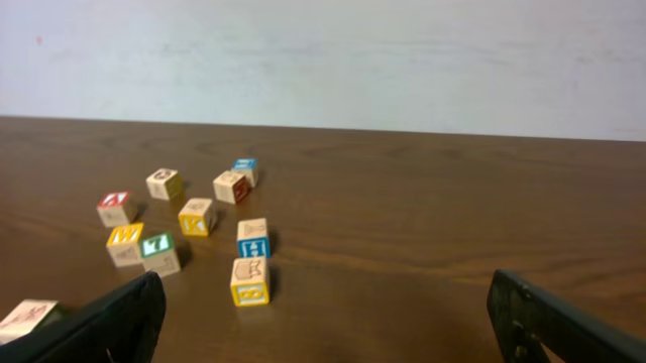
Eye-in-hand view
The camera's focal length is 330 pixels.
Prompt: From the camera's view, does putting your hand on the right side of the blue-marked white block located at <253, 239> and pushing move the blue-marked white block located at <253, 239> toward the yellow block located at <124, 238>?
Response: yes

Prompt: Turning the picture a quarter turn counterclockwise, is the yellow block located at <124, 238> then below or above the blue-marked white block located at <253, 239>?
Response: below

